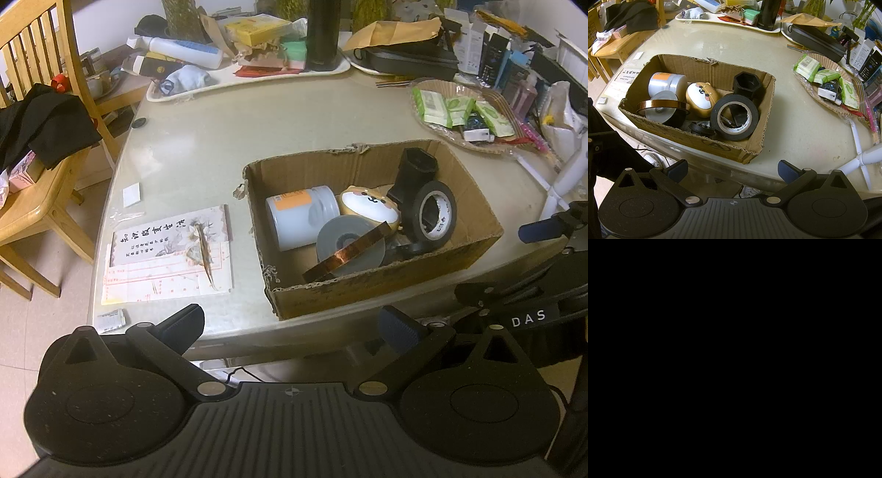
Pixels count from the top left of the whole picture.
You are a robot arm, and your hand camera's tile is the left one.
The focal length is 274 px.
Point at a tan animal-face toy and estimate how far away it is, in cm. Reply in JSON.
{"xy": [369, 204], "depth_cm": 26.2}
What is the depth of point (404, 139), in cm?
38.2
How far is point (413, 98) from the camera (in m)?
0.408
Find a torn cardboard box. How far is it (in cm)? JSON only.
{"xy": [374, 290], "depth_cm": 23.9}
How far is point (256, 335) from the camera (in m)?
0.253
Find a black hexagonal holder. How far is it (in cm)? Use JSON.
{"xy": [417, 171], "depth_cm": 25.6}
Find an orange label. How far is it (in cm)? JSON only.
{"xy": [293, 200], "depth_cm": 24.7}
